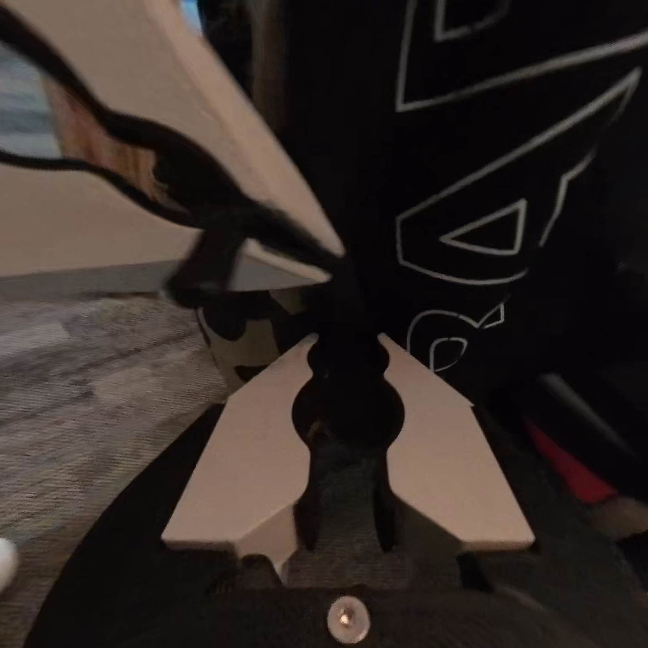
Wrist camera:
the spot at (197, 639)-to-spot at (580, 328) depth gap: 21.8 cm
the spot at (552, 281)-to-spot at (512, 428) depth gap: 15.7 cm
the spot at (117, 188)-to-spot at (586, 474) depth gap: 37.7 cm
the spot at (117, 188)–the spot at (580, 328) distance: 30.0 cm
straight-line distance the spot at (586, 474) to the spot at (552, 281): 40.7 cm
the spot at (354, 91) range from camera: 9.7 cm
